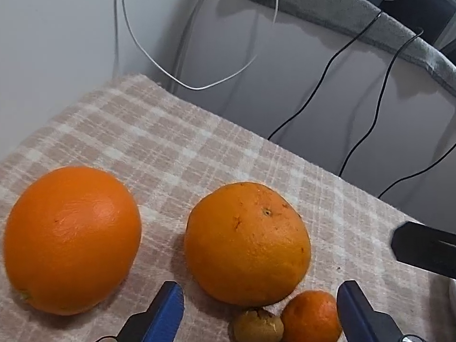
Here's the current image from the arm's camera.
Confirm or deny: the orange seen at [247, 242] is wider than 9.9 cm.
no

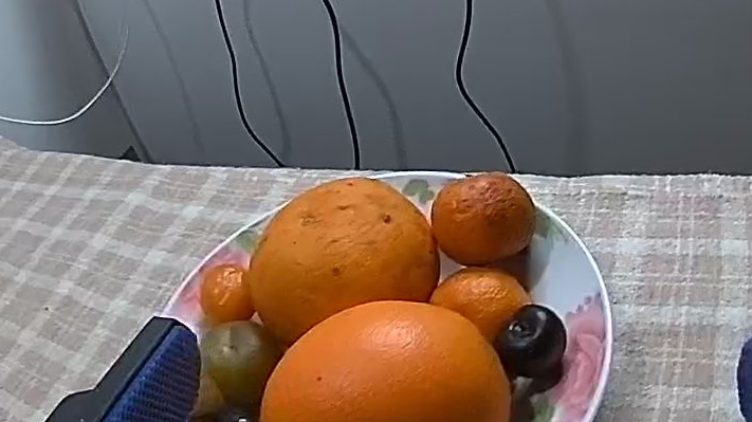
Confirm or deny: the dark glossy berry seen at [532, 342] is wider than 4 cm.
no

